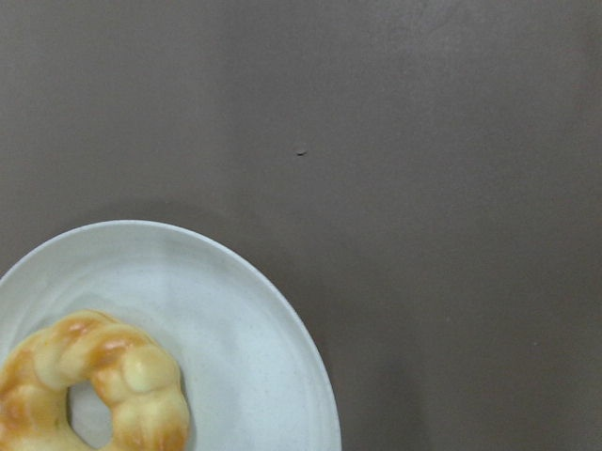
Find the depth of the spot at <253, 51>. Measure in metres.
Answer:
Looks like 0.220 metres.
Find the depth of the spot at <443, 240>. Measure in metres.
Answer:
Looks like 0.202 metres.
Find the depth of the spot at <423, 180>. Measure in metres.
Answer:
Looks like 0.204 metres.
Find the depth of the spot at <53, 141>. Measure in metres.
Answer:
Looks like 0.244 metres.
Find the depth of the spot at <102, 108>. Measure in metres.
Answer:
Looks like 0.238 metres.
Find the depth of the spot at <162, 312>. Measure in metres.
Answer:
Looks like 0.227 metres.
